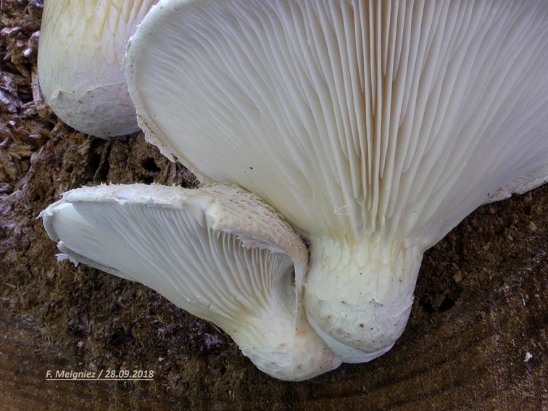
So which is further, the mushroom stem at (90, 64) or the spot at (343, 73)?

The mushroom stem at (90, 64) is the more distant one.

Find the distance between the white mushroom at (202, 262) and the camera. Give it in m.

0.135 metres or so.

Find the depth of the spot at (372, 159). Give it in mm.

That's 125 millimetres.

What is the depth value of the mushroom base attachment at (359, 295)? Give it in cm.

13.1 centimetres.

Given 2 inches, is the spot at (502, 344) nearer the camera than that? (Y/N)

N

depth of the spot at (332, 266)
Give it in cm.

The camera is 13.5 centimetres from the spot at (332, 266).

